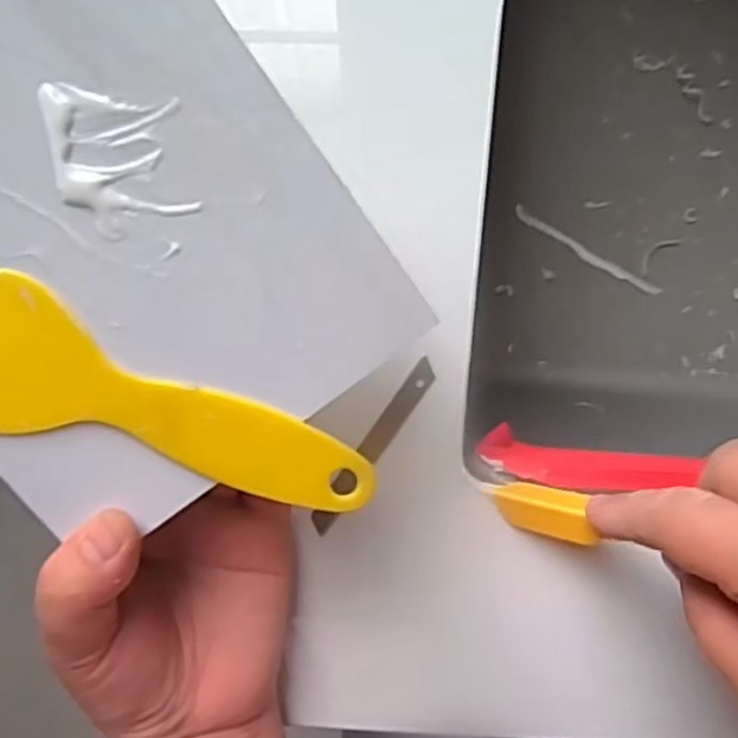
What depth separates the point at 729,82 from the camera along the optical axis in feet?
1.63

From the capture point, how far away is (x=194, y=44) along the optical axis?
0.22 metres

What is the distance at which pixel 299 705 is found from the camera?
324 millimetres

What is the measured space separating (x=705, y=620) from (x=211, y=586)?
6.69 inches

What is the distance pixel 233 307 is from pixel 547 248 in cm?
31.7

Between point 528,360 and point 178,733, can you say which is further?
point 528,360

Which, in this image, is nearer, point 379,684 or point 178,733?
point 178,733

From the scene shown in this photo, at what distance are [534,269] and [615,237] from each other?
5.5 cm

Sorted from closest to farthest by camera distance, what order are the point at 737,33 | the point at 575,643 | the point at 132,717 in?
the point at 132,717 < the point at 575,643 < the point at 737,33

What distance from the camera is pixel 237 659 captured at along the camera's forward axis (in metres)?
0.29

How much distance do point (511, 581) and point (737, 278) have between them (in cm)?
29.8

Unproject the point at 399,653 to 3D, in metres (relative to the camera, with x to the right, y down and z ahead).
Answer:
(0.013, 0.120, 0.325)

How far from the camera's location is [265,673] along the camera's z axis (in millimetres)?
290

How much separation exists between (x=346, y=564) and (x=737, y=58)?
0.40m

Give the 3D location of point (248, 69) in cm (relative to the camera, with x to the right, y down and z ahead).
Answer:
(-3.3, -8.3, 22.3)

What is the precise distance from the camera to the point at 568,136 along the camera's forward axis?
502mm

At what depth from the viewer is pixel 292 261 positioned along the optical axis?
23.4cm

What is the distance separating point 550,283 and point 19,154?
35.6 cm

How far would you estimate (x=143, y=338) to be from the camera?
0.777ft

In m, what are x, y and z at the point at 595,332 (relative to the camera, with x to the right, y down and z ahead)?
(0.148, -0.024, 0.514)

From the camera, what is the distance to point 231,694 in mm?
283

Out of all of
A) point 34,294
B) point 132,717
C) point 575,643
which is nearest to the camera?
point 34,294

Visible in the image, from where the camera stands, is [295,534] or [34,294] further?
[295,534]
